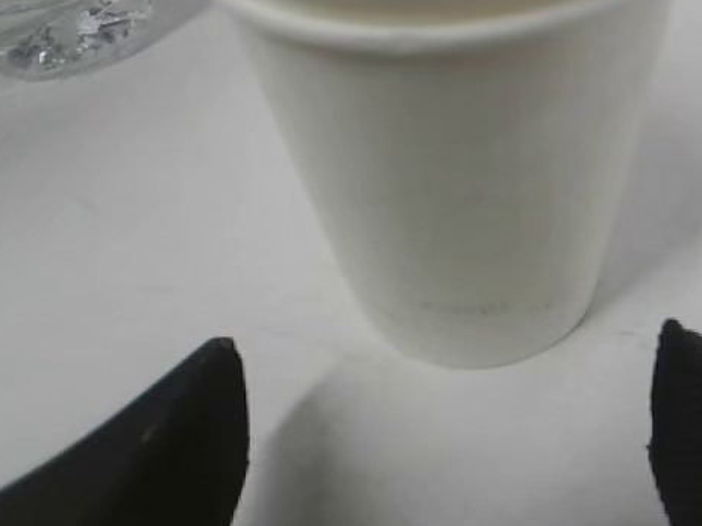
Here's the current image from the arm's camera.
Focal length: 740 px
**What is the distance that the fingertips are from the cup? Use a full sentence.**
The Euclidean distance from the gripper fingertips to the cup is 61 mm.

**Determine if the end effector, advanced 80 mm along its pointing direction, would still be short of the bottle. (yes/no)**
Yes.

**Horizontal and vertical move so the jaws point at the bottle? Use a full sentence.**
The end effector points straight at the bottle after shifting 109 mm left and 43 mm up.

